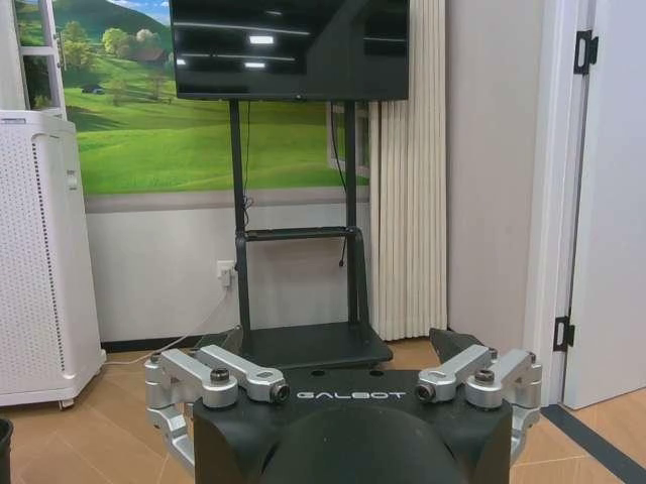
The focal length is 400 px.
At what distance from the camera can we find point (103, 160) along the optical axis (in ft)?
5.855

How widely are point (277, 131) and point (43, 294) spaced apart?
1154mm

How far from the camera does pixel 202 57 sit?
1.534 m

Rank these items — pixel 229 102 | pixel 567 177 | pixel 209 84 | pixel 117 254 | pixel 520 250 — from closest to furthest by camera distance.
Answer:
pixel 567 177
pixel 520 250
pixel 209 84
pixel 229 102
pixel 117 254

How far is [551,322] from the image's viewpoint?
1352 mm

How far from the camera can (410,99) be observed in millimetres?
1794

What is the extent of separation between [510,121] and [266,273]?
4.097ft

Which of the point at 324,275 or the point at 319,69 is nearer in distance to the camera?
the point at 319,69

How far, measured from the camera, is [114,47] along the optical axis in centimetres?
171.8

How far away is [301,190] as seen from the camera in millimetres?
1930

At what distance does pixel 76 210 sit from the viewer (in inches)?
59.17

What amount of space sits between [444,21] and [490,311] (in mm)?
1300

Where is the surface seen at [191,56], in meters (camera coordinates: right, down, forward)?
(-0.495, -0.731, 1.526)

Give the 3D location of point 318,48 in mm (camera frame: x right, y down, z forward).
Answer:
(-1, -803, 1610)

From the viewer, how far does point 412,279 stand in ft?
6.304

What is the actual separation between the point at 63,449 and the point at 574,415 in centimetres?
169.1

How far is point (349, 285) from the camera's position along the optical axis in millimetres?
1929

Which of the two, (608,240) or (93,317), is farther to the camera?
(93,317)

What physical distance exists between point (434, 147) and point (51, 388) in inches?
72.13

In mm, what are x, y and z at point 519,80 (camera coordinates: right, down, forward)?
(708, -582, 1385)

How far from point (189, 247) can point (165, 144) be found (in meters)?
0.490

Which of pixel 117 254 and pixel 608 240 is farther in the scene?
pixel 117 254

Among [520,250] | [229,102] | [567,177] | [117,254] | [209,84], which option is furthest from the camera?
[117,254]
